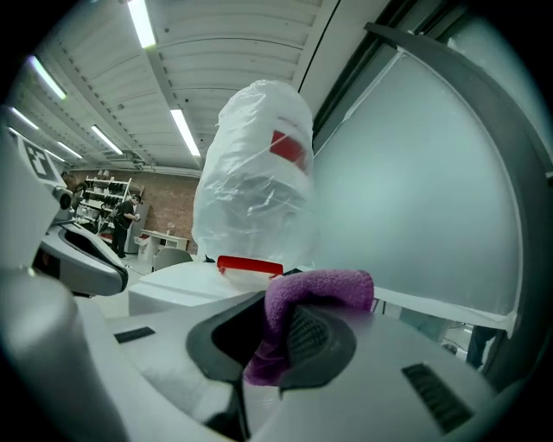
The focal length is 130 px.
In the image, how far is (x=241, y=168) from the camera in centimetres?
18.4

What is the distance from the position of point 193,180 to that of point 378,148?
3.98 meters

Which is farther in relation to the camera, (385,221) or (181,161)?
(181,161)

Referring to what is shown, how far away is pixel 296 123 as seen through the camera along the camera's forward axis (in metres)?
0.22

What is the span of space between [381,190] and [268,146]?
1.931ft

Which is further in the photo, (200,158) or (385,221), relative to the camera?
(200,158)

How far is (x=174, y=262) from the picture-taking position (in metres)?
0.92

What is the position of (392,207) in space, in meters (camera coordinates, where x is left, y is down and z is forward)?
(-0.480, -0.077, 0.440)

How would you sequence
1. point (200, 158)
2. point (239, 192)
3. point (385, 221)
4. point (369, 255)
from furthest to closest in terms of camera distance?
1. point (200, 158)
2. point (369, 255)
3. point (385, 221)
4. point (239, 192)

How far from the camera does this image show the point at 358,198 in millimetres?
665

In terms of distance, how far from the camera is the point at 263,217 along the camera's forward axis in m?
0.18

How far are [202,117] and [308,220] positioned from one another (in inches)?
107.24

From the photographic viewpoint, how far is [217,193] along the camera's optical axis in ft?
0.59

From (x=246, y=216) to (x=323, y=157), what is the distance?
4.296ft

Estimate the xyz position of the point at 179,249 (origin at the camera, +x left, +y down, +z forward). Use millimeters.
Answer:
(826, 201, 945)

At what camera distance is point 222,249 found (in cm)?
18.3

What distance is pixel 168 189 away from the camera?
2975 mm

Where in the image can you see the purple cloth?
(325, 290)
